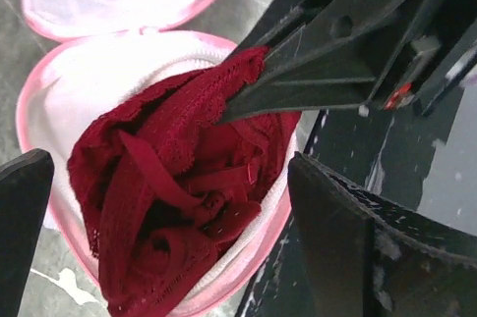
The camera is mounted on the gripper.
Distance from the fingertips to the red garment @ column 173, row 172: two centimetres.
